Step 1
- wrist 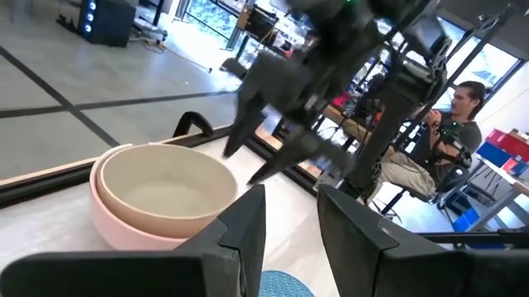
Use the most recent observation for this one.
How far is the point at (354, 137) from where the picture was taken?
1748mm from the camera.
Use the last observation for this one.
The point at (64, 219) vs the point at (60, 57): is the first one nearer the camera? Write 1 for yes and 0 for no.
1
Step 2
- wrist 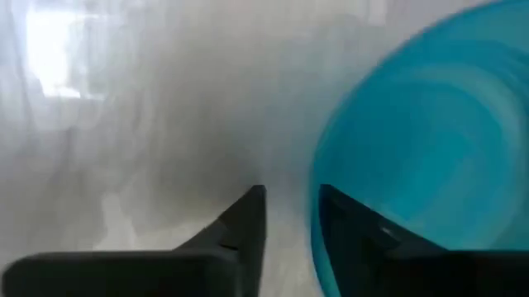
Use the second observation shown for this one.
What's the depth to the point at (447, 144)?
Roughly 121mm.
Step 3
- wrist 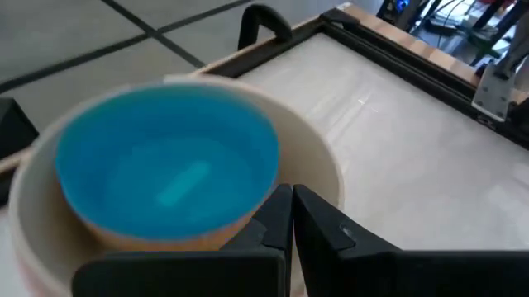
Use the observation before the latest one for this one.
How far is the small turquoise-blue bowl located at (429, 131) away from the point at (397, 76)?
29mm
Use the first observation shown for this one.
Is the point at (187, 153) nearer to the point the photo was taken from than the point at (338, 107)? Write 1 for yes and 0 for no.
1
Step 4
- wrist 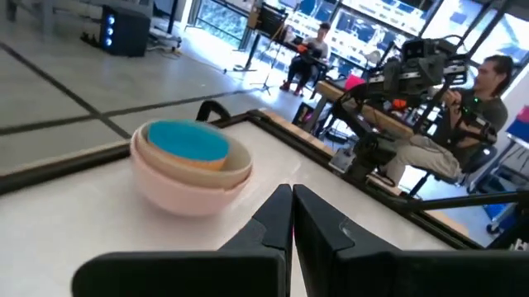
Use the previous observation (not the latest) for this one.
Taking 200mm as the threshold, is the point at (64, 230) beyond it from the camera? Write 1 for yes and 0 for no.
0
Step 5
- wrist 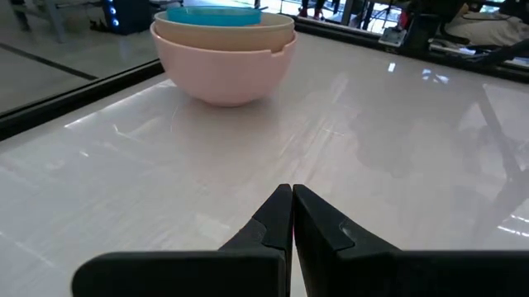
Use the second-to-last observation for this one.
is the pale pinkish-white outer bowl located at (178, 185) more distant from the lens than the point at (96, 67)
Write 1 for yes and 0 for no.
0
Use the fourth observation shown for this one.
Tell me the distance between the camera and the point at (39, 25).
3039mm.
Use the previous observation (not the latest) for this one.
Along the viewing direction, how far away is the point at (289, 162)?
Close to 730mm.
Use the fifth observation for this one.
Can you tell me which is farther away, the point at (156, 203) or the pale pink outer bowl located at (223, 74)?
The pale pink outer bowl located at (223, 74) is more distant.
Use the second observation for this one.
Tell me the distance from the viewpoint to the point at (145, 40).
Maybe 100mm.
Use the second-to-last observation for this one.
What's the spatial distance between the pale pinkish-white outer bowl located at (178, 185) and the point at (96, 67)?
Roughly 3088mm in a straight line.
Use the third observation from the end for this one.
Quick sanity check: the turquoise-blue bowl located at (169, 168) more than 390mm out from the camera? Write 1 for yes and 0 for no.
0
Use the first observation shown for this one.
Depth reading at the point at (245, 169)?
I'd estimate 668mm.
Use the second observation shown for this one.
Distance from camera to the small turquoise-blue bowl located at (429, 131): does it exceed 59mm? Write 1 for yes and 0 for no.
1
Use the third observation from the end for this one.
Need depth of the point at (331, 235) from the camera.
It's 65mm away.
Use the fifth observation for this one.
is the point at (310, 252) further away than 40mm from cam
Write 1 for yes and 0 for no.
1
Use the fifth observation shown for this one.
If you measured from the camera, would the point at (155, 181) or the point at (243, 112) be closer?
That's the point at (155, 181).
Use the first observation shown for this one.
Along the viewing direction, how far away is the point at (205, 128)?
That's 668mm.
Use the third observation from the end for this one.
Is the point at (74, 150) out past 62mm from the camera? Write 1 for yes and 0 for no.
1
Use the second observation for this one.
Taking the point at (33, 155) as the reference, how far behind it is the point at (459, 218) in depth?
Close to 36mm.
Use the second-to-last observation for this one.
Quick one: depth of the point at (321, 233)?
Roughly 67mm from the viewpoint.
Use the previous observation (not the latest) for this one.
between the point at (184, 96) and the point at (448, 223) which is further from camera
The point at (184, 96) is the more distant one.
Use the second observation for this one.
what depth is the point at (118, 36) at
The camera is 96mm from the point at (118, 36).
